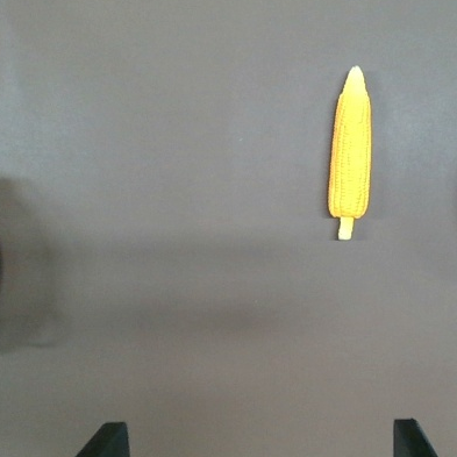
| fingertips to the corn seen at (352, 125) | 87 millimetres right, then 180 millimetres up, then 395 millimetres forward. |
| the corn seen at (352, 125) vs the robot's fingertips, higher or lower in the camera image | Higher. |
